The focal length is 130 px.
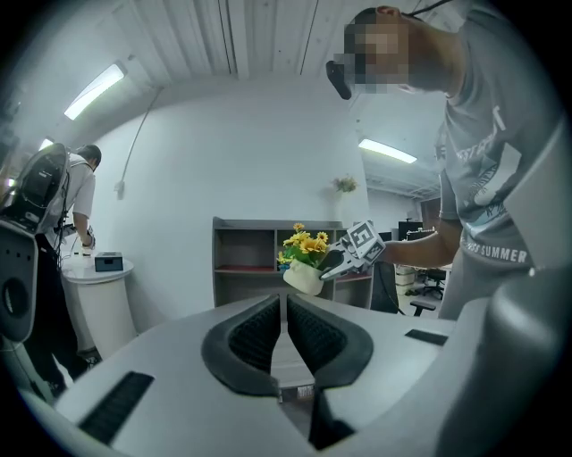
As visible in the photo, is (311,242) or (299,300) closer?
(299,300)

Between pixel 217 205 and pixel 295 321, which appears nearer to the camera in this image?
pixel 295 321

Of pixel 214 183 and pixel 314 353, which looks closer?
pixel 314 353

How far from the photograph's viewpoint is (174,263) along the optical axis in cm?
66.8

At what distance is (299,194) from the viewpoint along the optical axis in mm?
766

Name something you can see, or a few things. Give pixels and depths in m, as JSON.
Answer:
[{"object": "flowers", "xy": [304, 244], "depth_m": 0.382}]

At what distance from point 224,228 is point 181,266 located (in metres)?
0.384

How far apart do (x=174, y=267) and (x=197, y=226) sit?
303mm

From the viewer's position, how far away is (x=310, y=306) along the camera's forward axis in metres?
0.086

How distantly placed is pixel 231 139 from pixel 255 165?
0.878 feet

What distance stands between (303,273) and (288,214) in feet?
1.436

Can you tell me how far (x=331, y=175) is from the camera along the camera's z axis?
79.7 centimetres

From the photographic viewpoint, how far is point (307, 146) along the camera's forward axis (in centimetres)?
79.8

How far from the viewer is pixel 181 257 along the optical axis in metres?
0.676

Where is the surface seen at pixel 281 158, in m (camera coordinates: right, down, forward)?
(-0.032, -0.432, 0.772)

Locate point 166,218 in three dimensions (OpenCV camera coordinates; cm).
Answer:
(-74.8, -6.5, 68.1)

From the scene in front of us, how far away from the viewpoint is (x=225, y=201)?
0.722 m

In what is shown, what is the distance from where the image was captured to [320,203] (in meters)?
0.773
